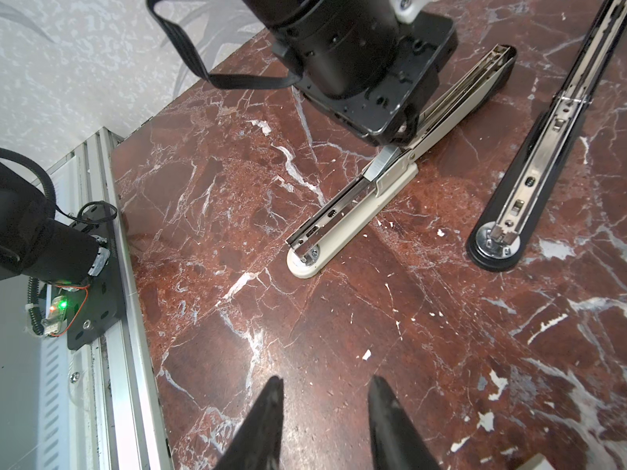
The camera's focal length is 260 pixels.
Operator: Depth check: which is nearer the camera, the surface at 291,222 or the surface at 290,128?
Robot: The surface at 291,222
Operator: Depth check: which is nearer the camera, the surface at 88,207 or the surface at 484,405?
Robot: The surface at 484,405
Operator: Depth check: which is nearer the camera, the surface at 172,240 or the surface at 487,383?
Robot: The surface at 487,383
Operator: Guess how far the surface at 187,77 is from the lens.
Robot: About 560 millimeters
Operator: Distance between the surface at 291,222 and the surface at 88,207 please
Robot: About 336 millimeters
